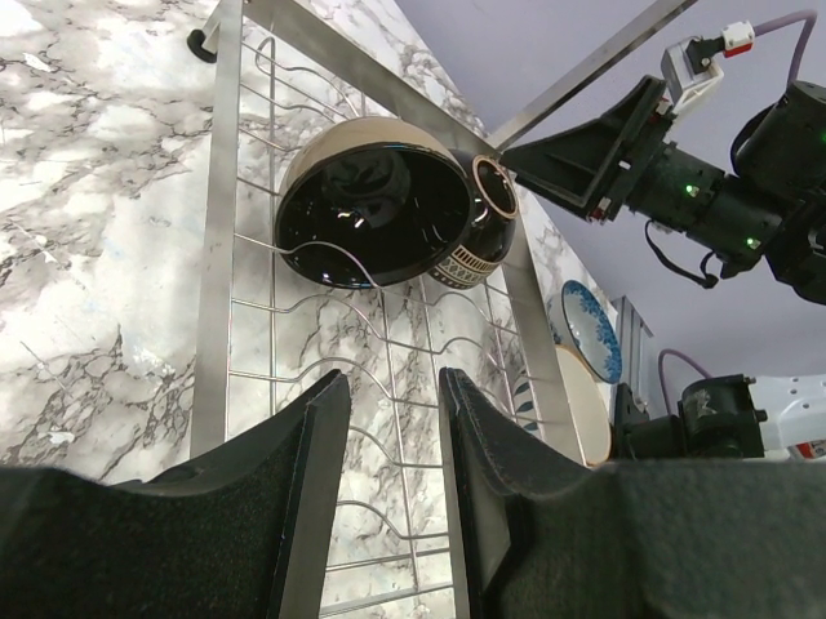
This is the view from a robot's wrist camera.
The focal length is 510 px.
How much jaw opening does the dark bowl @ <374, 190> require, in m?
About 0.105 meters across.
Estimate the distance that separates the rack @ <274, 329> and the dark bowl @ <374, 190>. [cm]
It comes to 10.5 centimeters.
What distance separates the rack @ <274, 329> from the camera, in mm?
313 millimeters, roughly.
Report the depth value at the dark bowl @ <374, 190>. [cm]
The dark bowl @ <374, 190> sits about 29.7 centimeters away.
